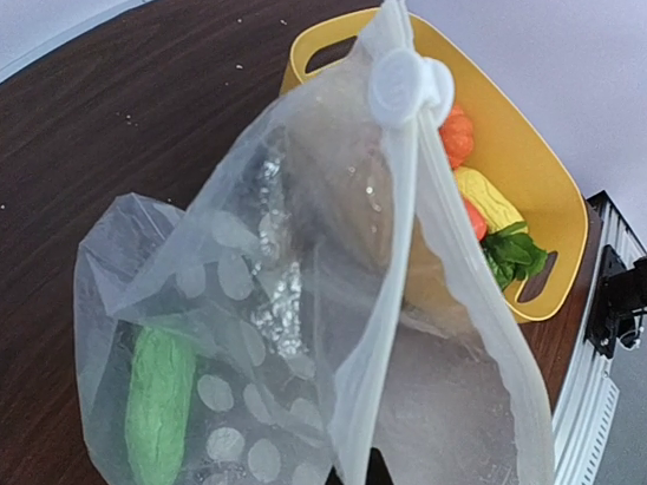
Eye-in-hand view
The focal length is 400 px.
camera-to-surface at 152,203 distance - 31.2 cm
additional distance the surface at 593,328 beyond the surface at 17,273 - 19.9 cm
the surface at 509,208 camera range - 40.8 cm
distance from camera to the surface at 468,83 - 38.6 cm
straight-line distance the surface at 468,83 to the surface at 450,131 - 6.6 cm
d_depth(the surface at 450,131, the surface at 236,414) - 14.6 cm
